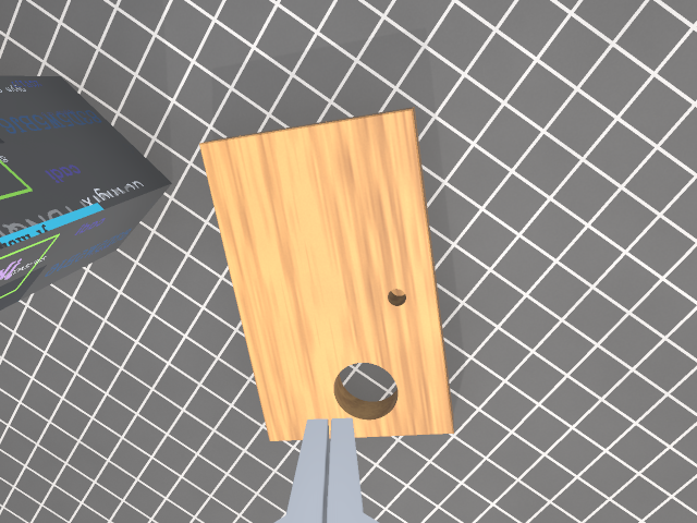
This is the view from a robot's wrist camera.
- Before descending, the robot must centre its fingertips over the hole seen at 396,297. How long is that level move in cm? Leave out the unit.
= 1.2
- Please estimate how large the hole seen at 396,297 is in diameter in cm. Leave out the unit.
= 0.7
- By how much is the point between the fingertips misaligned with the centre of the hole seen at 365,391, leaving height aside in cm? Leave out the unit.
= 3.5
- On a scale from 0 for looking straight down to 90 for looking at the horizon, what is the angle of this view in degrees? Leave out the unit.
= 20
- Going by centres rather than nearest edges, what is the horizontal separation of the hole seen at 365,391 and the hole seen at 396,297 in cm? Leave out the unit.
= 4.4
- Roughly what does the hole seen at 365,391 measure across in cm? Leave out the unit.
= 2.7
